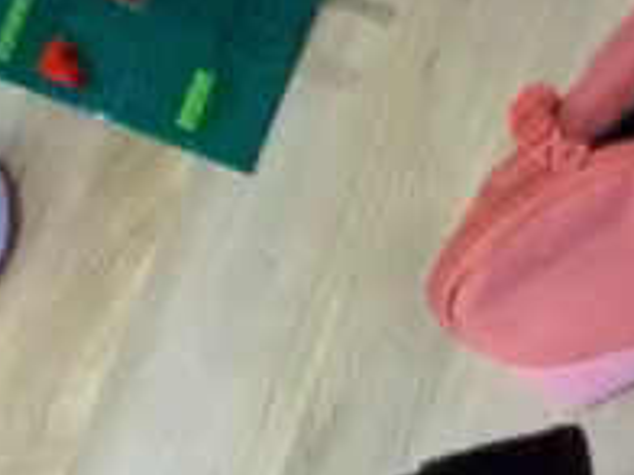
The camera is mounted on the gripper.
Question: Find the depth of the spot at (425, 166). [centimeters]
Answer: 46.2

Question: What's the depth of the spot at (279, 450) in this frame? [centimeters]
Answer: 46.7

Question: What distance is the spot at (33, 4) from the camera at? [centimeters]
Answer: 55.9

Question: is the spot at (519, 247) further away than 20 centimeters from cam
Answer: Yes

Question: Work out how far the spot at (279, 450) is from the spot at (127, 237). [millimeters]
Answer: 114

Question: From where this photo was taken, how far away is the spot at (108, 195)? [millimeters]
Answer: 528

